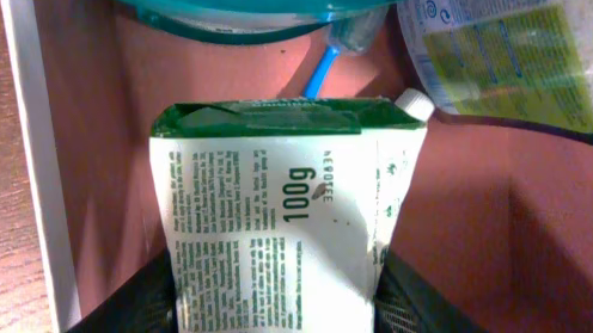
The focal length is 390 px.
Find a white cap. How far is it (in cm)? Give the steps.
Location: (413, 102)
Endpoints: (403, 94), (431, 115)
Size in the image = sqrt((431 - 403)^2 + (115 - 94)^2) = 35 px
Physical size ≈ 1.6 cm
Distance = focal length * physical size / size in the image = 390 * 1.6 / 35 = 17.8 cm
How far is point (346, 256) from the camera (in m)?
0.07
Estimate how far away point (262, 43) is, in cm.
17.6
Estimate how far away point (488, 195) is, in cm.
20.4
